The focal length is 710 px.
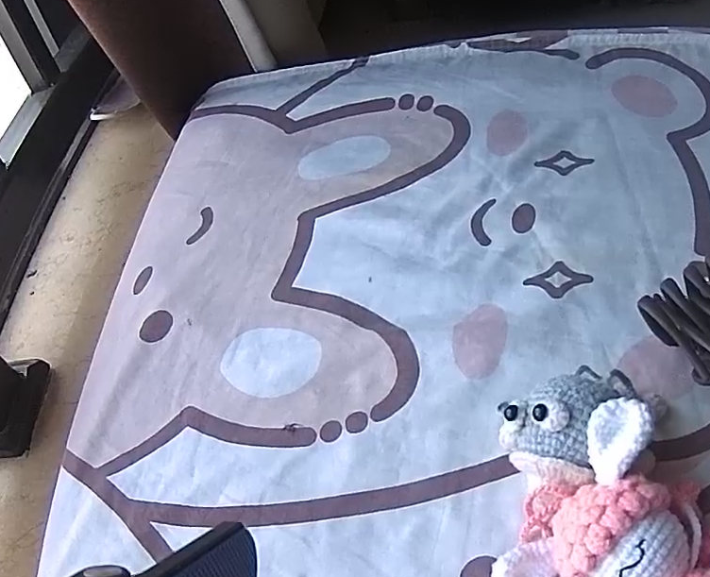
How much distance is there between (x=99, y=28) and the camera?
51.0 cm

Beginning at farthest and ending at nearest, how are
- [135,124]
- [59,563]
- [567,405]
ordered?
1. [135,124]
2. [59,563]
3. [567,405]

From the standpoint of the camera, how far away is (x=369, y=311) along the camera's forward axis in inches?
15.82

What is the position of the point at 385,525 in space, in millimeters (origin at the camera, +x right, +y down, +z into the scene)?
(13, 111, 319)

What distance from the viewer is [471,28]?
856mm

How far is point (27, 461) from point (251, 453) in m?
0.229

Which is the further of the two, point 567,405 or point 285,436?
point 285,436

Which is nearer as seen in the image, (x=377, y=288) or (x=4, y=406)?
(x=377, y=288)

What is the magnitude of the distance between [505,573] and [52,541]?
0.895 feet

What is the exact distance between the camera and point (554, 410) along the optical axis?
0.901 ft

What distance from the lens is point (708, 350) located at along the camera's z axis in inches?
11.05

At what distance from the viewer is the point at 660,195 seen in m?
0.403

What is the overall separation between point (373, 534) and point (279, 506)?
5.2 cm

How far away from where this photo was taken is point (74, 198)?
2.223ft

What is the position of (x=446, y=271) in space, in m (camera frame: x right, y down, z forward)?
(0.052, -0.010, 0.405)

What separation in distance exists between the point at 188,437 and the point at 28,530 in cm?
17.2

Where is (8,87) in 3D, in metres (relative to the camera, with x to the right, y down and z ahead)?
(-0.323, -0.188, 0.575)

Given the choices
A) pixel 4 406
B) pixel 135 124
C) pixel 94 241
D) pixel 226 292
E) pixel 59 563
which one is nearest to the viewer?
pixel 59 563

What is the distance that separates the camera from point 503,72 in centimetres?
50.7

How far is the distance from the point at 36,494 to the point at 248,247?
9.24 inches

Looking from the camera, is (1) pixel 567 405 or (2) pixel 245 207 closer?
(1) pixel 567 405

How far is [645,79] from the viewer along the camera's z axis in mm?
475

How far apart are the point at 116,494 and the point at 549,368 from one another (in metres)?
0.252
